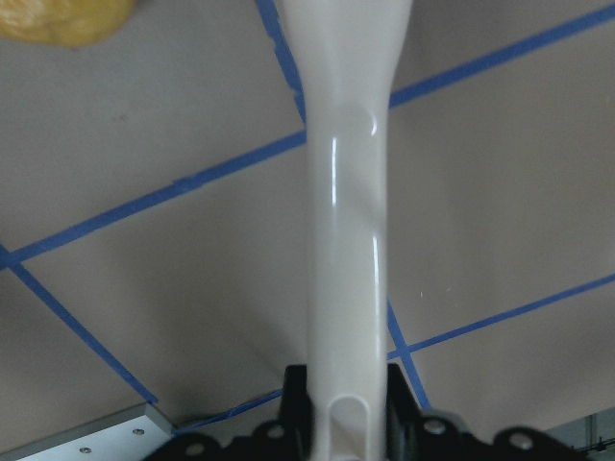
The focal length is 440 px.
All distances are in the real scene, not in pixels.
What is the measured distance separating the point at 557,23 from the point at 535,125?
0.067 metres

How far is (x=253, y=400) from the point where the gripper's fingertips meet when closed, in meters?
0.315

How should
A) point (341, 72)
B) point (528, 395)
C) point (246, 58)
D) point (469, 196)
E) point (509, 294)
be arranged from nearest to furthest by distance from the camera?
point (341, 72) → point (246, 58) → point (469, 196) → point (509, 294) → point (528, 395)

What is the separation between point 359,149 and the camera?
12.3 cm

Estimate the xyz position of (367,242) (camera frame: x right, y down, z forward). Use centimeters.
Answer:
(1.5, 0.4, 12.6)

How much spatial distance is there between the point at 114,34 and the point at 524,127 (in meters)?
0.270

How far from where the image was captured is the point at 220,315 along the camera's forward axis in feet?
1.228

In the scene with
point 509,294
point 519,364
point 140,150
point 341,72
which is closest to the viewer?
point 341,72

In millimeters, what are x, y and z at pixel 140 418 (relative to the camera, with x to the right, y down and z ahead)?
(-162, 179, 416)

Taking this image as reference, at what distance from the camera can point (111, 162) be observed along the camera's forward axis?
11.30 inches

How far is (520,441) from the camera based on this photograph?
0.341 feet

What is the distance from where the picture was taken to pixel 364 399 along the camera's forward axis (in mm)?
129

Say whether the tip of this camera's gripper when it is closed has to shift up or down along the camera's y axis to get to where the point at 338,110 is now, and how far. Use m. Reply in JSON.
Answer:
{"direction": "up", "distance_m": 0.092}

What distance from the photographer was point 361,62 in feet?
0.390

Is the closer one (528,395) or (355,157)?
(355,157)

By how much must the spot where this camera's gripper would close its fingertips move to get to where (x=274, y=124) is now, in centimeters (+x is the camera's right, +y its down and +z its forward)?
(-3.6, -12.7, 12.8)

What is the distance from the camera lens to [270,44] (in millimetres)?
260

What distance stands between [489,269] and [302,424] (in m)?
0.305

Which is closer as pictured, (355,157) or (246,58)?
(355,157)

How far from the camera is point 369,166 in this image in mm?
124

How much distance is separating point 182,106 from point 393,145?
141mm

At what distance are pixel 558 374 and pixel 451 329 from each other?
16.8cm

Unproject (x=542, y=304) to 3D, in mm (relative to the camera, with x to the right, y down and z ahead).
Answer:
(218, 74, 422)

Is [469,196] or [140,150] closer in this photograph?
[140,150]

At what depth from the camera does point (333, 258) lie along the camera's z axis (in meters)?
0.126

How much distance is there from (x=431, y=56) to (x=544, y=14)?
72mm

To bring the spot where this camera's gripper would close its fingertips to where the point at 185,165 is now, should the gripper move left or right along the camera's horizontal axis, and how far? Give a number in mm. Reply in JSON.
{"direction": "left", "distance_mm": 95}
